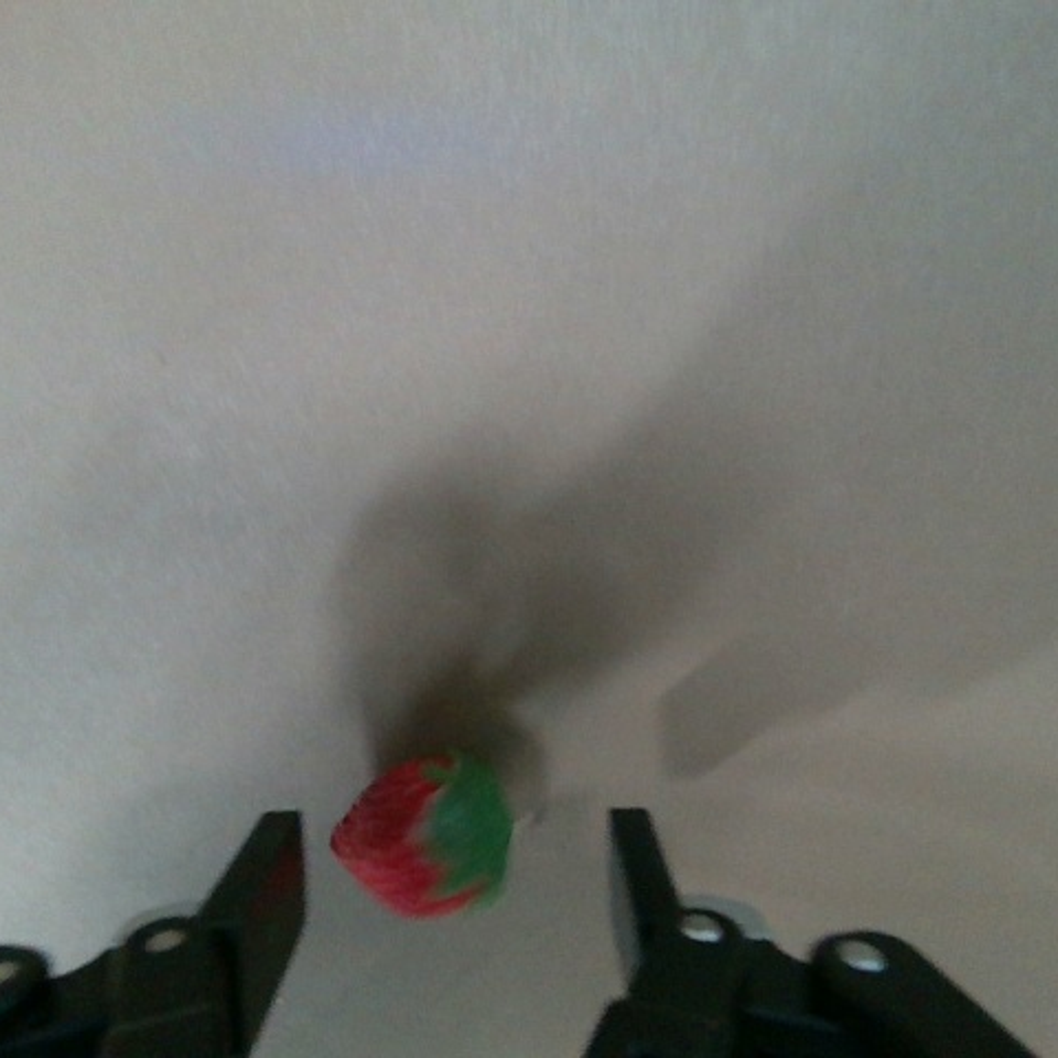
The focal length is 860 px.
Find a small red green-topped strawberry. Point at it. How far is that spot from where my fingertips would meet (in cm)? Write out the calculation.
Where the fingertips would meet: pixel (456, 843), depth ≈ 16.4 cm
Small red green-topped strawberry: pixel (424, 834), depth ≈ 14.9 cm
Forward = object depth − fingertip depth = 14.9 − 16.4 = -1.5 cm
Right of the fingertips ≈ -0.5 cm
Down from the fingertips ≈ -0.7 cm
Distance = √(forward² + right² + down²) = √((-1.5)² + (-0.5)² + (-0.7)²) = 1.7 cm
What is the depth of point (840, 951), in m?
0.106
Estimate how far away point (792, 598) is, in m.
0.163
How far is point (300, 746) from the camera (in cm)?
17.6
